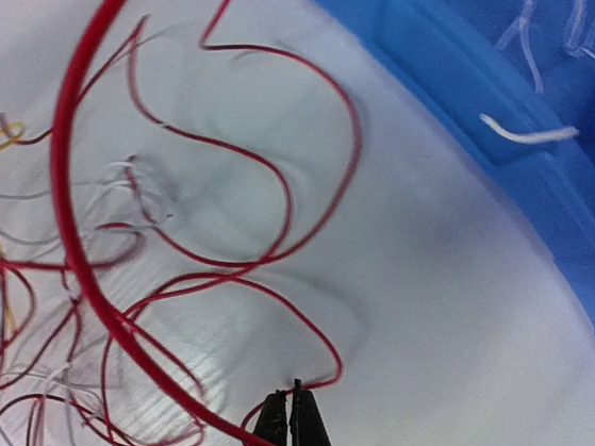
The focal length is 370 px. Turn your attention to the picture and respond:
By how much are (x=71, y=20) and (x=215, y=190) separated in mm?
131

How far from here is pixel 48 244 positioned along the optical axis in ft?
0.449

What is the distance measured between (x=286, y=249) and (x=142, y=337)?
0.227ft

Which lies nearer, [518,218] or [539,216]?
[539,216]

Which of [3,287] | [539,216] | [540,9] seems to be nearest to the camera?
[539,216]

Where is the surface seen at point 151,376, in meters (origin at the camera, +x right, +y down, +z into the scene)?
(-0.059, 0.063, 0.132)

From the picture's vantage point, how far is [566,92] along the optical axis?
0.491ft

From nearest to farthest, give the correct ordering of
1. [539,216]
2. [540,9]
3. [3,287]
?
1. [539,216]
2. [3,287]
3. [540,9]

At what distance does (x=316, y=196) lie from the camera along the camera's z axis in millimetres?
142

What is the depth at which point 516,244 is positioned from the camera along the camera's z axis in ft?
0.467

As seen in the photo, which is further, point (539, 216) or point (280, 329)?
point (280, 329)

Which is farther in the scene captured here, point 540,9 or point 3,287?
point 540,9

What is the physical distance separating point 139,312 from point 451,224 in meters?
0.132

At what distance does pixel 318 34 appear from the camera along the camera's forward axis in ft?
0.496

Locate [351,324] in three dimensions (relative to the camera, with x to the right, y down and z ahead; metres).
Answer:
(0.021, 0.039, 0.137)

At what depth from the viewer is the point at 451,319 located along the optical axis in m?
0.138

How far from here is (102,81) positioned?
0.480 feet

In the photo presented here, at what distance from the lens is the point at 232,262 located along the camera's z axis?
0.455 ft

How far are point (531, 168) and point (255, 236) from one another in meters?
0.102

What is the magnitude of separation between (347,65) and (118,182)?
11.1 cm

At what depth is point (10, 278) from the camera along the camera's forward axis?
134mm

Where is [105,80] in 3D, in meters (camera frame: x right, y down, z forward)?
(-0.089, -0.067, 0.146)

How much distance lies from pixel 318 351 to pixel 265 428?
6.5cm
